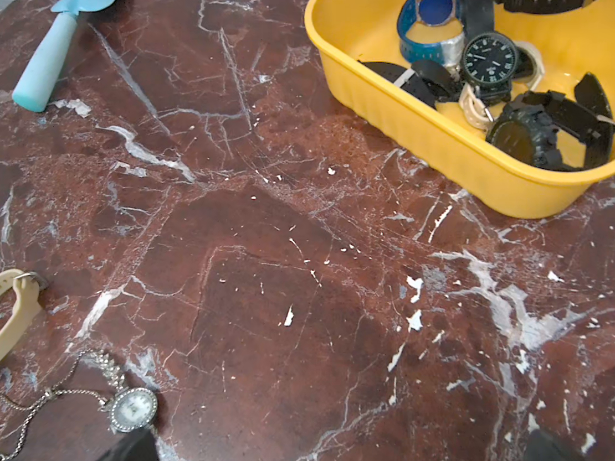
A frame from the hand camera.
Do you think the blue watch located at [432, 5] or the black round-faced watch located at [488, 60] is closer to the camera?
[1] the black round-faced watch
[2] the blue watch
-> [1]
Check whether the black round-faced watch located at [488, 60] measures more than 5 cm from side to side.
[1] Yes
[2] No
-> [2]
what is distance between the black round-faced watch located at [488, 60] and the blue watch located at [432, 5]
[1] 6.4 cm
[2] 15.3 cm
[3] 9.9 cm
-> [3]
